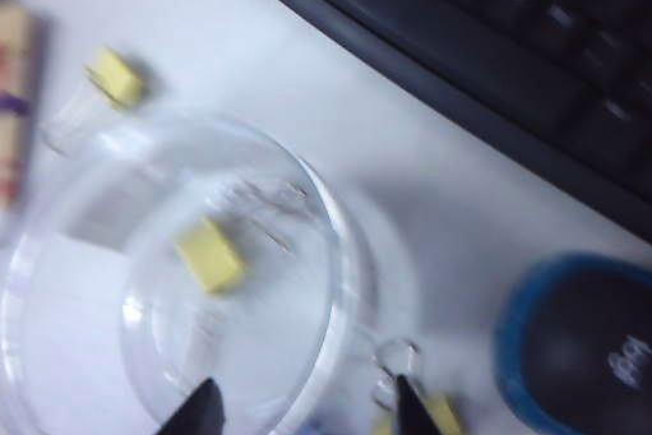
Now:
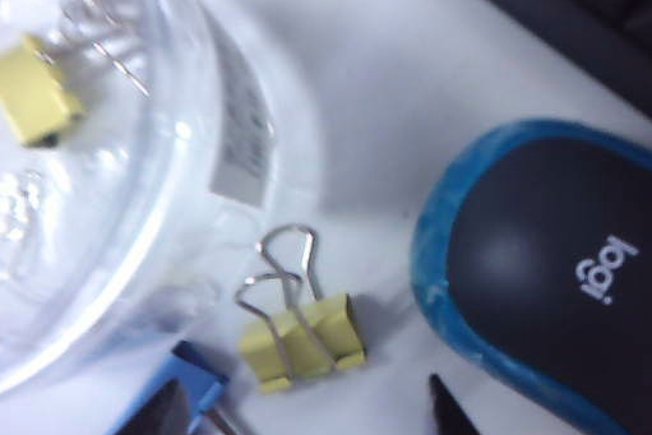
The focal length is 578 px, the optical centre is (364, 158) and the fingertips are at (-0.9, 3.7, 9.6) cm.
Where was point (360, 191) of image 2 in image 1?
[446, 312]
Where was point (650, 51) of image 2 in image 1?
out of view
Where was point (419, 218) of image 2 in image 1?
[494, 331]
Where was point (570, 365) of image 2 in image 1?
[616, 432]
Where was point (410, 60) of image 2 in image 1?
[474, 214]
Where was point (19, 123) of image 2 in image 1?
[203, 278]
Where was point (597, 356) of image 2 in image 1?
[633, 423]
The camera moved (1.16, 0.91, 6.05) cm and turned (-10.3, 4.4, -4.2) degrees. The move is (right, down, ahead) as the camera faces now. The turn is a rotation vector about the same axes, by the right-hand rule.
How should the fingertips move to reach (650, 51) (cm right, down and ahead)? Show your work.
Match in image 1: out of view, so can't triangulate
Depth ~ 12.7 cm
Right of the camera = (x - centre x) * depth / focal length = (650 - 364) * 12.7 / 578 = 6.3 cm
Down from the camera = (y - centre y) * depth / focal length = (51 - 158) * 12.7 / 578 = -2.4 cm
Offset = (right, down, depth) - fingertips = (6.3, -2.4, 12.7) - (-0.9, 3.7, 9.6) = (7.2, -6.1, 3.1) cm
Would closing now pinch that exact spot? no
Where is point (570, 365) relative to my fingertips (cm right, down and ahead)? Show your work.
Match in image 1: (616, 432)
Lens distortion: small
Corrected for the turn = (616, 432) rotated by (10.3, -4.4, 4.2) degrees = (535, 322)
Parallax in y = 322 - 365 = -43 px
Pixels from centre = 322 - 158 = 164 px
Depth = (focal length * move down - pixels from centre * move ahead) / parallax = (578 * 0.91 - 164 * 6.05) / (-43) = (525.98 - 992.2) / (-43) = -466.22 / (-43) = 10.8 cm
Right of the camera = (x - centre x) * depth / focal length = (570 - 364) * 10.8 / 578 = 3.8 cm
Down from the camera = (y - centre y) * depth / focal length = (365 - 158) * 10.8 / 578 = 3.9 cm
Offset = (right, down, depth) - fingertips = (3.8, 3.9, 10.8) - (-0.9, 3.7, 9.6) = (4.7, 0.2, 1.2) cm
Would closing now pinch that exact spot? maybe
